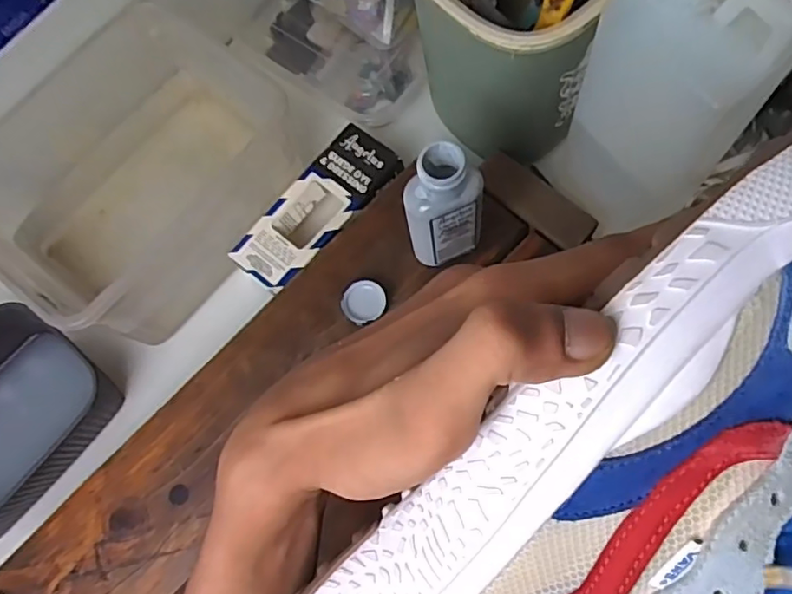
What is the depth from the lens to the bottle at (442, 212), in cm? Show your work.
Opposite edges: (442, 141), (442, 266)
Real size across the view ≈ 7.8 cm
Size in pixels = 266 − 141 = 125 px
Focal length ≈ 580 px
Distance from the camera = focal length × real size / size in pixels = 580 × 7.8 / 125 = 36.2 cm
